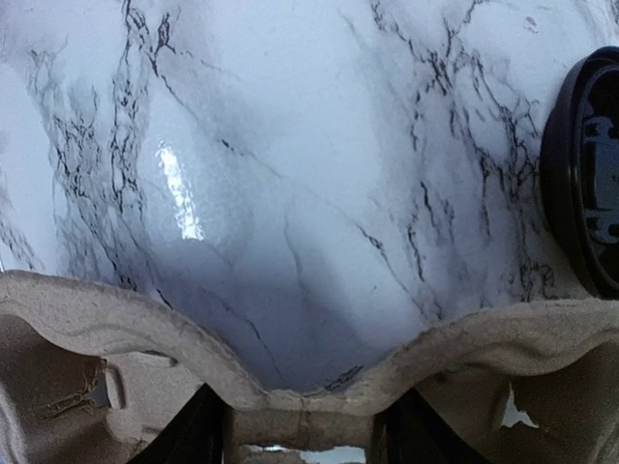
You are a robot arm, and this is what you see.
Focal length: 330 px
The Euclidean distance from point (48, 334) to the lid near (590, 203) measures 171mm.
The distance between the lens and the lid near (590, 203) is 86mm.
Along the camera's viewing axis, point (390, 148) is 94mm out.
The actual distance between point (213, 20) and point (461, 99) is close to 85mm.
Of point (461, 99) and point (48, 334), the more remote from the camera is point (461, 99).
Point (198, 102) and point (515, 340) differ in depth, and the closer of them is point (515, 340).
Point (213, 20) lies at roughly 93mm from the camera.
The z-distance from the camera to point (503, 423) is 96mm.
